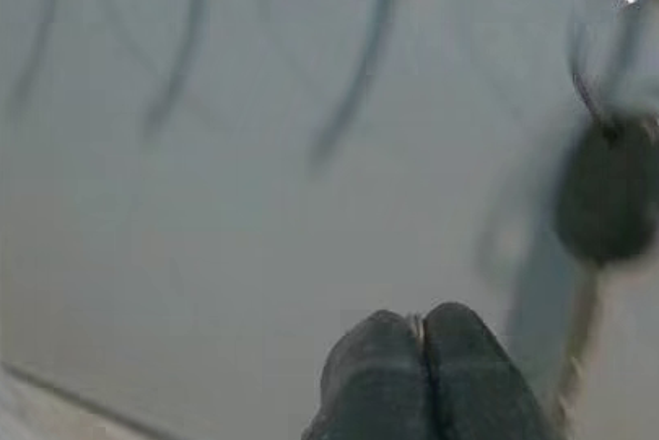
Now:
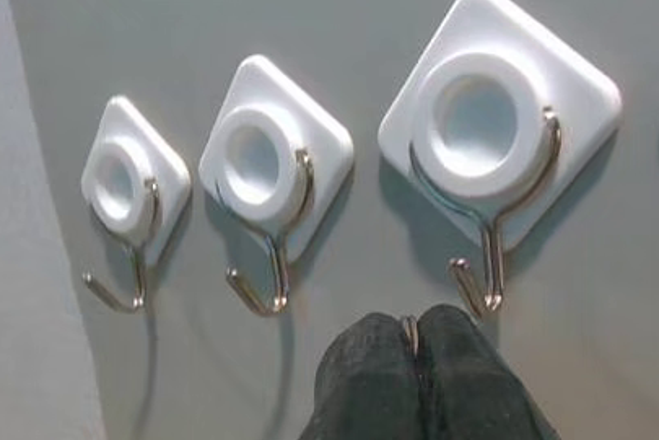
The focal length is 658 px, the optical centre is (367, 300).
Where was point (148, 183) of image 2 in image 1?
out of view
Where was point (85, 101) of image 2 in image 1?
out of view
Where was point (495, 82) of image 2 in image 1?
out of view
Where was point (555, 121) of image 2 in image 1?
out of view
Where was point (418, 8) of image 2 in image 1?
out of view
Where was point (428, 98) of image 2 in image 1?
out of view
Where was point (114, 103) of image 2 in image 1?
out of view
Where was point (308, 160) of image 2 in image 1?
out of view
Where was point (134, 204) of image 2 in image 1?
out of view
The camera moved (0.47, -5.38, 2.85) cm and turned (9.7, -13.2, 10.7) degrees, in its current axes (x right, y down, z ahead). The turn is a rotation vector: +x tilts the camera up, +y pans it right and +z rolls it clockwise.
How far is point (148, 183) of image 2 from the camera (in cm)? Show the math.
Match in image 1: out of view, so can't triangulate
Depth by eye: about 20.1 cm
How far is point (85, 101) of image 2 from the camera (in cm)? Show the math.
Match in image 1: out of view, so can't triangulate
Depth by eye: about 22.2 cm
